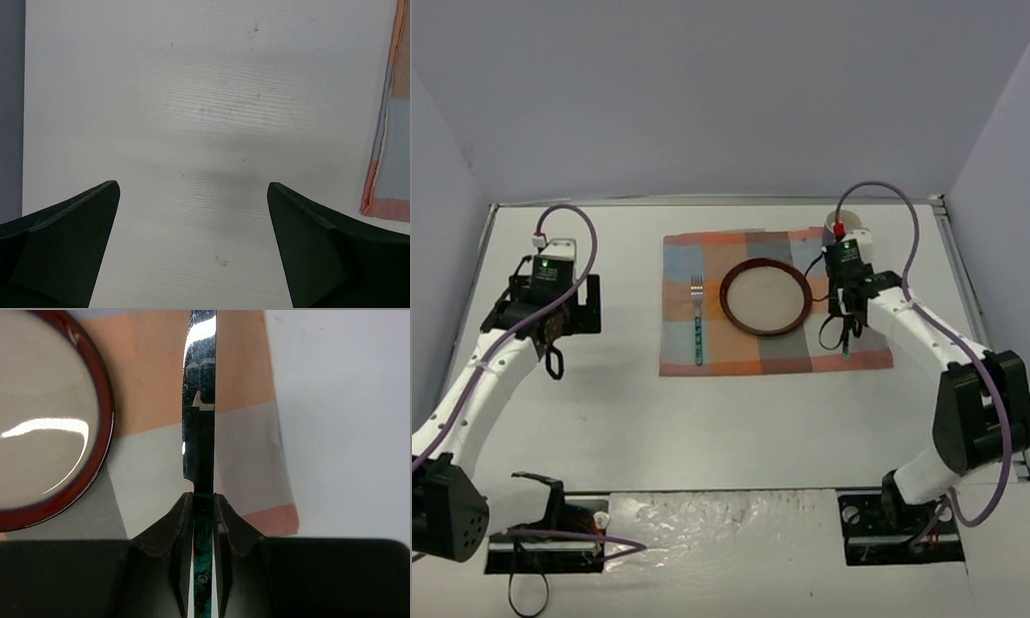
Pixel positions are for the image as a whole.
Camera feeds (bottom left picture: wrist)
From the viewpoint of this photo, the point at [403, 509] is 28.5 cm away.
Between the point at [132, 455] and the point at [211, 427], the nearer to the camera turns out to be the point at [211, 427].
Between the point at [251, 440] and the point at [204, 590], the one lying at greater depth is the point at [251, 440].
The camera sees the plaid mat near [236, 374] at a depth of 23.4 cm.
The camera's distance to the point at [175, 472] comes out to 23.9 cm.
